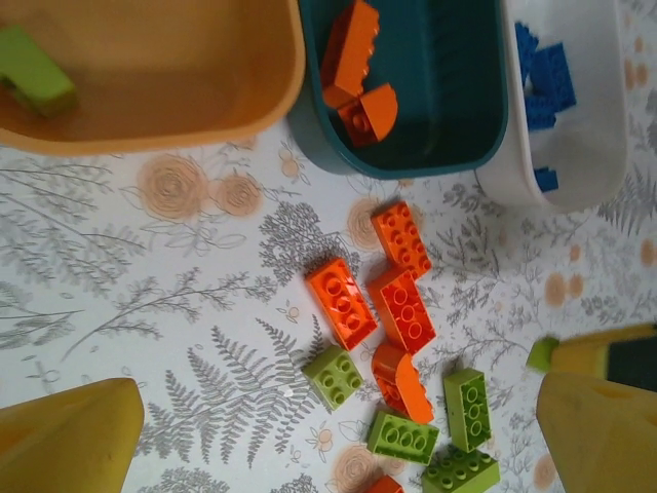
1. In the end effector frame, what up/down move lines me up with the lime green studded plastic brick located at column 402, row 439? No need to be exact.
down 22 centimetres
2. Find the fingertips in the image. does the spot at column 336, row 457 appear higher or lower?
lower
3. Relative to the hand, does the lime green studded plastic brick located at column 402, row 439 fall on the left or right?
right
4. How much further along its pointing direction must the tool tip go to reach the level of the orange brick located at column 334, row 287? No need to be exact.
about 18 centimetres
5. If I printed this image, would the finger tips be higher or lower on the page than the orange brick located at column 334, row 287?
lower
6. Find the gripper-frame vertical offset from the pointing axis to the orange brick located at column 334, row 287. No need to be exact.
down 8 centimetres
